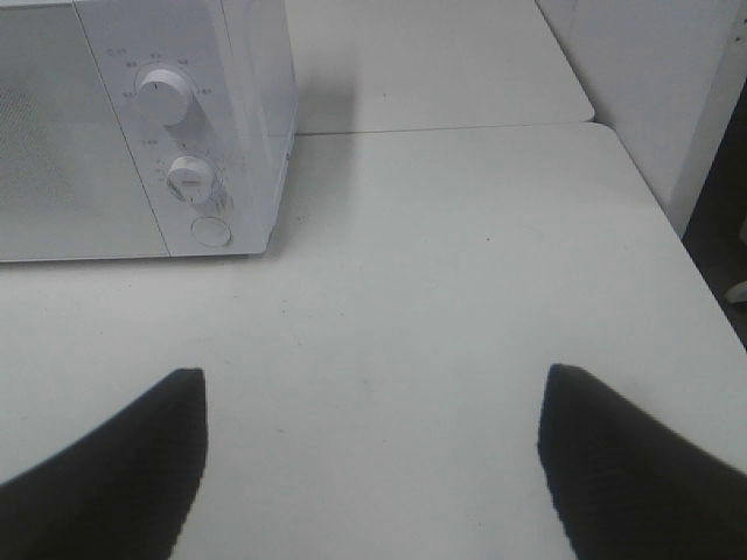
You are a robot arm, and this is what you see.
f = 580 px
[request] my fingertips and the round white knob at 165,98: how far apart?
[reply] 37.6 cm.
